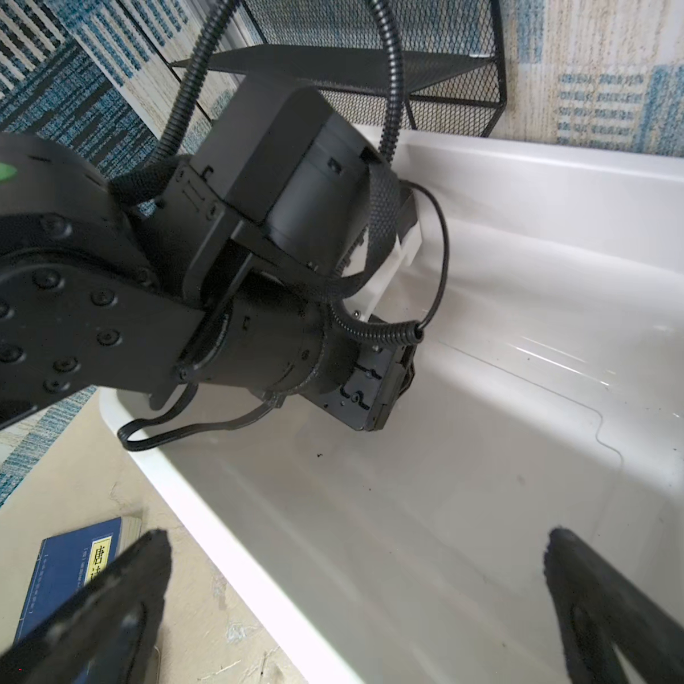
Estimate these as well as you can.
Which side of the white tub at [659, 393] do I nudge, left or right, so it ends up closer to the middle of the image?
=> right
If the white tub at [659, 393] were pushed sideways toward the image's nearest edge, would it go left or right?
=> right
